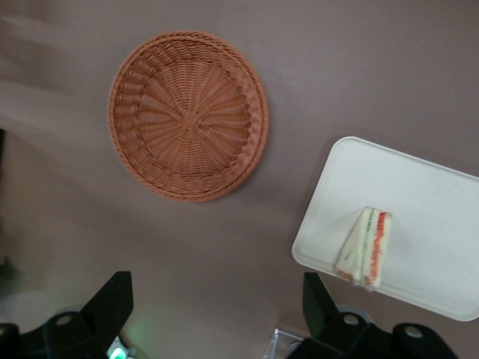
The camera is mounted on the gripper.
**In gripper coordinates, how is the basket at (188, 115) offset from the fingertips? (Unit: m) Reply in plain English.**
In gripper coordinates, the offset from the fingertips to the basket at (188, 115) is 0.085 m to the left, 0.114 m up and 0.401 m forward.

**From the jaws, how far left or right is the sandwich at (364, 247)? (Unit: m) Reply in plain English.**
The horizontal offset in the image from the tool tip to the sandwich at (364, 247) is 0.226 m to the right.

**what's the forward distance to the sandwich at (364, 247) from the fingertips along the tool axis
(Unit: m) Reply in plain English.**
In the pointing direction, the distance still to close between the jaws and the sandwich at (364, 247) is 0.319 m.

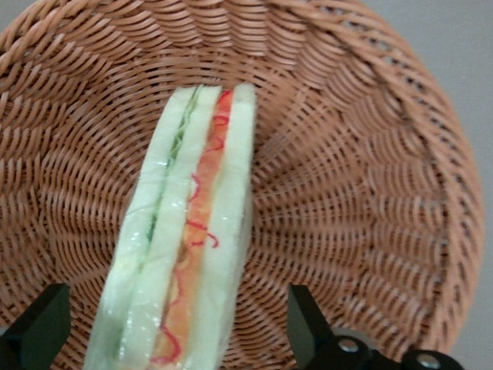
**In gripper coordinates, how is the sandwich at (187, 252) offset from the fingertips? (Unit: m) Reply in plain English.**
In gripper coordinates, the offset from the fingertips to the sandwich at (187, 252) is 0.003 m to the right, 0.021 m up and 0.010 m back.

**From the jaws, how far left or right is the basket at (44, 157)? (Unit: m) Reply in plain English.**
The horizontal offset in the image from the tool tip to the basket at (44, 157) is 0.096 m to the left.

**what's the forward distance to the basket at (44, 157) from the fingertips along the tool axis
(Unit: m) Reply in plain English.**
In the pointing direction, the distance still to close between the jaws and the basket at (44, 157) is 0.091 m.

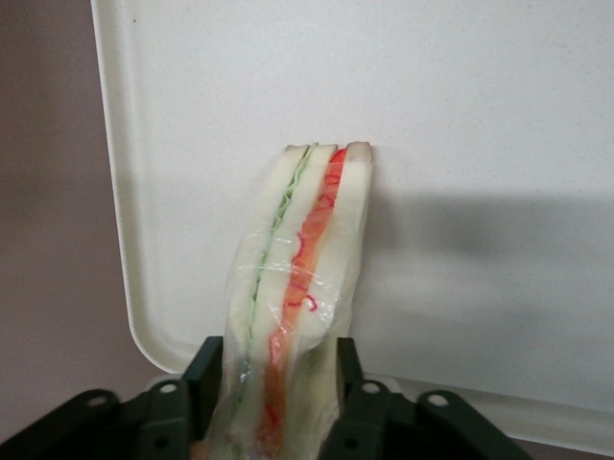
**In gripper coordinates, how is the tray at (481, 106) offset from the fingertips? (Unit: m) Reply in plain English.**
In gripper coordinates, the offset from the fingertips to the tray at (481, 106) is 0.094 m to the right, 0.110 m up and 0.031 m forward.

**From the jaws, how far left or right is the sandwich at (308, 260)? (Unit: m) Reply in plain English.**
The horizontal offset in the image from the tool tip to the sandwich at (308, 260) is 0.012 m to the right.

